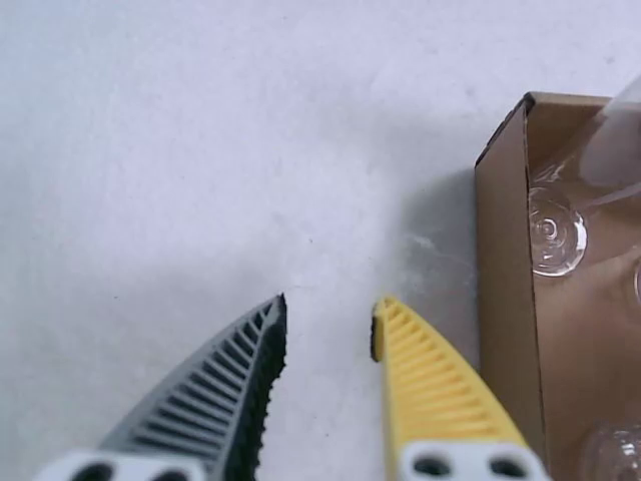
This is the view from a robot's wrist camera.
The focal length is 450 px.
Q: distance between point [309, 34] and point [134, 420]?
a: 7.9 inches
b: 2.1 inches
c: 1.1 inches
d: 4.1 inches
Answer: a: 7.9 inches
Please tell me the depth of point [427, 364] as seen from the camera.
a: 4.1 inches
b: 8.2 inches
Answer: a: 4.1 inches
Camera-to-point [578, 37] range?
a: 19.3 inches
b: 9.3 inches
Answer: b: 9.3 inches
